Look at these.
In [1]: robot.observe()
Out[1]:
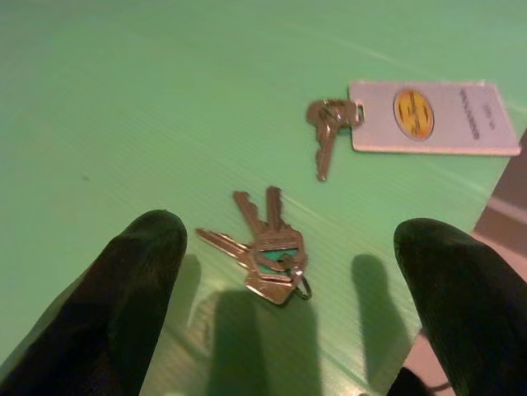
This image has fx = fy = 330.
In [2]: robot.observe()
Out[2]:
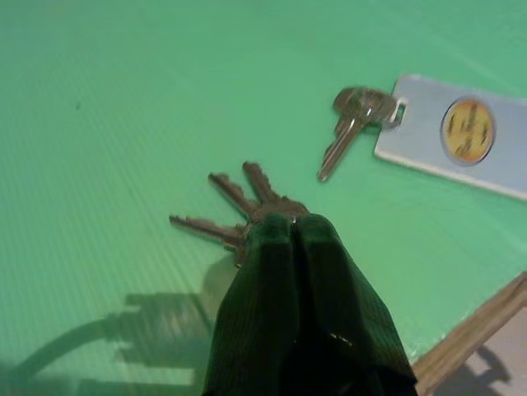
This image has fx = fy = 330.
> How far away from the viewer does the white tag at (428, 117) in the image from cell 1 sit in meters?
Approximately 0.192 m.
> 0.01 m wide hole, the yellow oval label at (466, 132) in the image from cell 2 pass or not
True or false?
false
